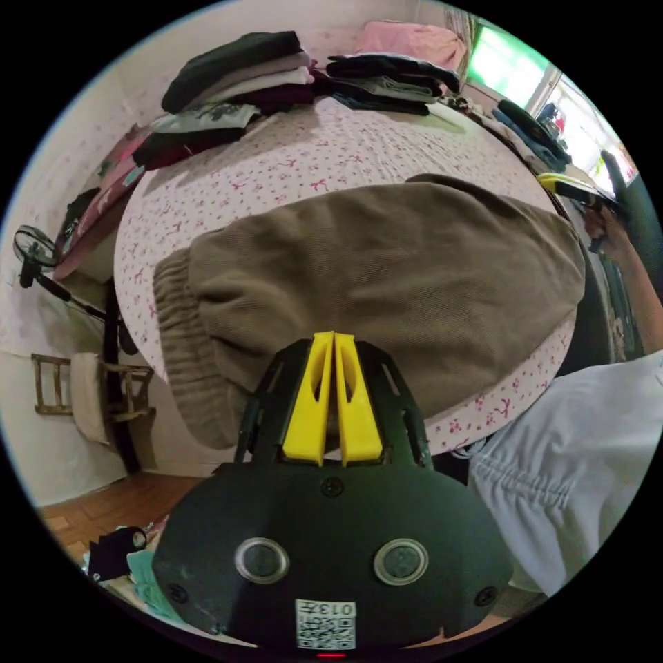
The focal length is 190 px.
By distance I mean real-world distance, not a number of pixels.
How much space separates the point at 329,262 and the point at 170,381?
182mm

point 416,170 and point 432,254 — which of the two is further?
point 416,170

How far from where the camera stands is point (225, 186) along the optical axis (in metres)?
0.230

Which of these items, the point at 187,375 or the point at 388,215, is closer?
the point at 187,375

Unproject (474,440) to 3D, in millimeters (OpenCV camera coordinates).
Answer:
(174, 127, 181)

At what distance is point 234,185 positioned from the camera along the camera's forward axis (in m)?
0.230

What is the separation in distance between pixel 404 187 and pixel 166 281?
27.7 centimetres

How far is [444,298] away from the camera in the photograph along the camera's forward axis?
179 mm

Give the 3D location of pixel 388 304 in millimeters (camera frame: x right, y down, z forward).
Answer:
(52, -31, 178)

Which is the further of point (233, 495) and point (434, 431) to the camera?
point (434, 431)

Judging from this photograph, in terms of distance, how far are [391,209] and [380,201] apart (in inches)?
0.61

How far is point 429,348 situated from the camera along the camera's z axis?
17.1cm

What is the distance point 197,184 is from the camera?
0.767ft

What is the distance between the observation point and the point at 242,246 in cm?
16.3

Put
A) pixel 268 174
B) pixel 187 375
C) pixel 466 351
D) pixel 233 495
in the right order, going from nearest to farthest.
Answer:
1. pixel 233 495
2. pixel 187 375
3. pixel 466 351
4. pixel 268 174

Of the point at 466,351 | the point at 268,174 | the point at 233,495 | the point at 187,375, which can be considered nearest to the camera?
the point at 233,495

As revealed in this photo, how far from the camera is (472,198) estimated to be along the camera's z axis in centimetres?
18.7

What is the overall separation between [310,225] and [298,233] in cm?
1.7

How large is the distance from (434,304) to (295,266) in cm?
14.2

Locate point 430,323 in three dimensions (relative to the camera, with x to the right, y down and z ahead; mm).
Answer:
(93, -13, 174)

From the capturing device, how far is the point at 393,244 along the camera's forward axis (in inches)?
7.35

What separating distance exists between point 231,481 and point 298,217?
21.5cm

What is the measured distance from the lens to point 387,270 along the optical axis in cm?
18.3
